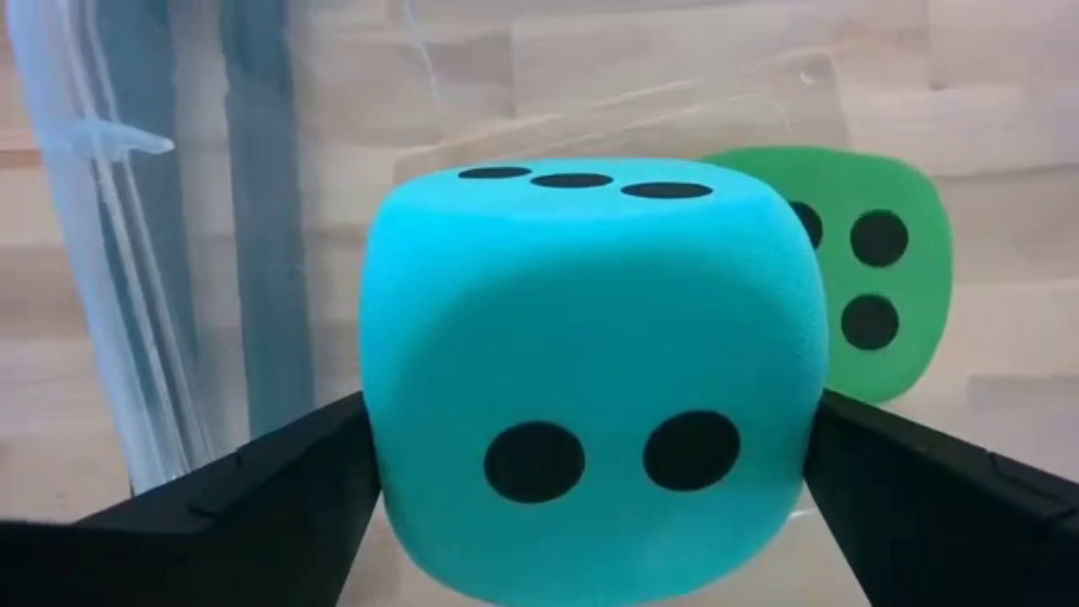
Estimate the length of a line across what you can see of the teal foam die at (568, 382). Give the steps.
True size ~ 7.4 cm
Opposite edges: (363, 382), (823, 382)
Size in the image = 823 - 363 = 460 px
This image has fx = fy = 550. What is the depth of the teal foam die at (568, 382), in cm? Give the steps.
Distance = focal length * true size / size in the image = 550 * 7.4 / 460 = 8.8 cm
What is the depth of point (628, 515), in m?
0.09
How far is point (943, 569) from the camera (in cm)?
7.1
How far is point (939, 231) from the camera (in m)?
0.16
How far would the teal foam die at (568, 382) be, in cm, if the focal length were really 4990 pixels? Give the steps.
Distance = focal length * true size / size in the image = 4990 * 7.4 / 460 = 80.3 cm
